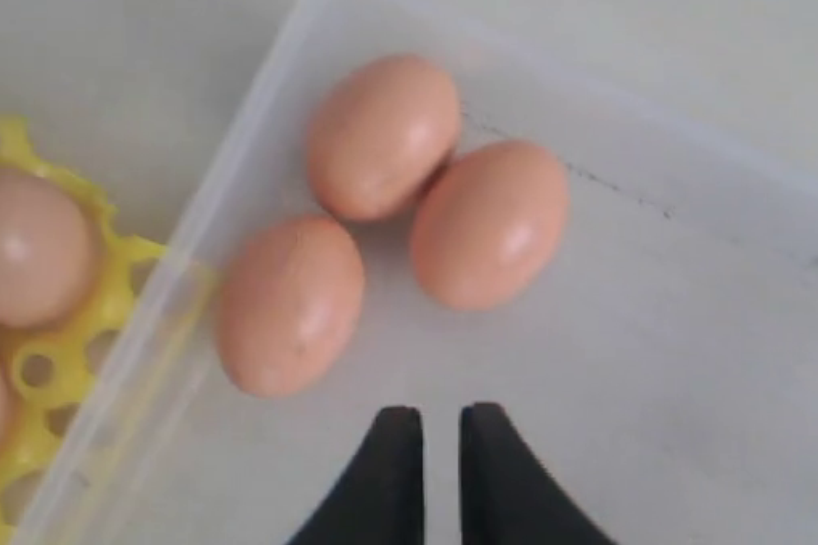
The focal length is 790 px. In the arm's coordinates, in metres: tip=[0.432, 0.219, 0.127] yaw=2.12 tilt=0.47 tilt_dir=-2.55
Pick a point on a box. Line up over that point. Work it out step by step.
Box: at (719, 367)
Going straight down, the gripper lands at: (434, 395)
Gap right in the image: about 0.096 m
Gap up in the image: about 0.012 m
Image right, in the arm's axes = (cos(yaw), sin(yaw)) = (cos(2.12), sin(2.12)) = (-0.522, 0.853)
Image up, in the arm's axes = (-sin(yaw), cos(yaw)) = (-0.853, -0.522)
Move = gap right * image right + gap up * image up = 0.096 * (-0.522, 0.853) + 0.012 * (-0.853, -0.522) = (-0.060, 0.076) m
Goal = tip + move = (0.432, 0.219) + (-0.060, 0.076) = (0.372, 0.295) m
Length of the move = sqrt((-0.060)^2 + 0.076^2) = 0.097 m
Lined up before moving (within 0.02 m)? 0.097 >= 0.02, so no
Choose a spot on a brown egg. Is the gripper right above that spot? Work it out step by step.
Brown egg: at (291, 298)
Going straight down, the gripper lands at: (434, 395)
Gap right in the image: about -0.042 m
Gap up in the image: about 0.031 m
Image right, in the arm's axes = (cos(yaw), sin(yaw)) = (cos(2.12), sin(2.12)) = (-0.522, 0.853)
Image up, in the arm's axes = (-sin(yaw), cos(yaw)) = (-0.853, -0.522)
Move = gap right * image right + gap up * image up = -0.042 * (-0.522, 0.853) + 0.031 * (-0.853, -0.522) = (-0.005, -0.052) m
Goal = tip + move = (0.432, 0.219) + (-0.005, -0.052) = (0.427, 0.167) m
Length of the move = sqrt((-0.005)^2 + (-0.052)^2) = 0.052 m
Lined up (within 0.02 m)? 0.052 >= 0.02, so no
